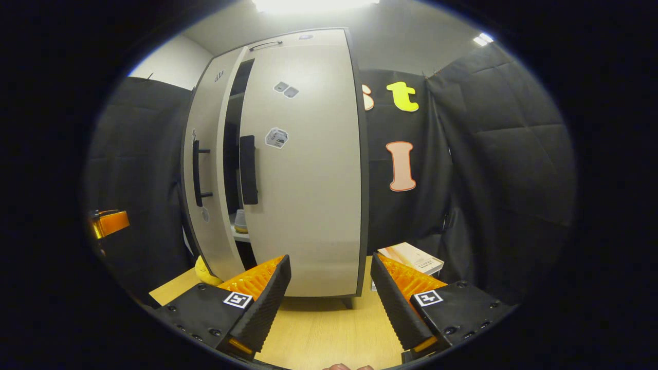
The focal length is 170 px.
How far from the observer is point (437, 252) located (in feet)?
2.426

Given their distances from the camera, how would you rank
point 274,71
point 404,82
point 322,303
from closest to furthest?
point 274,71 < point 322,303 < point 404,82

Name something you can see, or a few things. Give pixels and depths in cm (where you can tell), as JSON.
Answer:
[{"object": "shoe cabinet", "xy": [288, 169], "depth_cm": 28.8}, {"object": "book", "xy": [411, 257], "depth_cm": 54.2}, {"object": "wooden table", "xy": [329, 328]}]

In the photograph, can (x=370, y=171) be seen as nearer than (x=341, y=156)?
No

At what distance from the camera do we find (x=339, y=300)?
44.1 centimetres

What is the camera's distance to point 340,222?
0.315 meters

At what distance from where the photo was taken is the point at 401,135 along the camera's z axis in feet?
2.560

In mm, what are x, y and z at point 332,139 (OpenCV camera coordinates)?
(6, -103, 289)

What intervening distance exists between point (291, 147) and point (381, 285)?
271 mm

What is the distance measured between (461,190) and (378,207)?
474mm

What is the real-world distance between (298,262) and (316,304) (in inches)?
10.36

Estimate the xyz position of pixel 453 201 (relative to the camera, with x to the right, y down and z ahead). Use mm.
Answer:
(682, 83, 718)

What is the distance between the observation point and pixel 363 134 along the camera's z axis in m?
0.294

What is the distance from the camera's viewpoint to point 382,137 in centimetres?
77.4

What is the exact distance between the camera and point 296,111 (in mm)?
272

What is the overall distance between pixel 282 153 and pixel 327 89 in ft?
0.561

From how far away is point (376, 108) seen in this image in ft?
2.553

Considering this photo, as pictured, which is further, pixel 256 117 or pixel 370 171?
pixel 370 171
